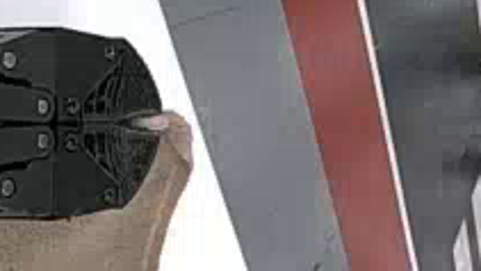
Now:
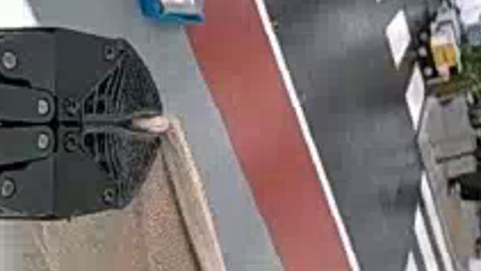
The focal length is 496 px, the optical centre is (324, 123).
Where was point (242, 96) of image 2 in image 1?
[318, 33]
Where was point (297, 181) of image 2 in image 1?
[360, 127]
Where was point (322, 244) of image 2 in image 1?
[376, 195]
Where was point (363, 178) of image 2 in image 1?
[428, 139]
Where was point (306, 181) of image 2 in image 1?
[370, 129]
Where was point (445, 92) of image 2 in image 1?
out of view
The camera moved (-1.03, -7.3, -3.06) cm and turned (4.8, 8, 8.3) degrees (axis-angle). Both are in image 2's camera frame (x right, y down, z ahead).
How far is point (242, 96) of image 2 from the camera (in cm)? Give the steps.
Match in image 1: (318, 33)
Lens distortion: small
Without the rotation = (318, 33) rotated by (-4.8, -8, -8.3) degrees = (239, 81)
Parallax in y = 81 - 96 = -15 px
Pixels from centre = 81 - 123 = -42 px
Depth = (focal length * move down - pixels from centre * move ahead) / parallax = (496 * (-7.3) - (-42) * (-3.06)) / (-15) = (-3620.8 - 128.52) / (-15) = -3749.32 / (-15) = 250.0 cm
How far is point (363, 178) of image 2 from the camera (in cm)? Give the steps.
Match in image 1: (428, 139)
Lens distortion: small
Without the rotation = (428, 139) rotated by (-4.8, -8, -8.3) degrees = (362, 170)
Parallax in y = 170 - 178 = -8 px, too small to triangulate
Estimated depth ≈ 414.9 cm
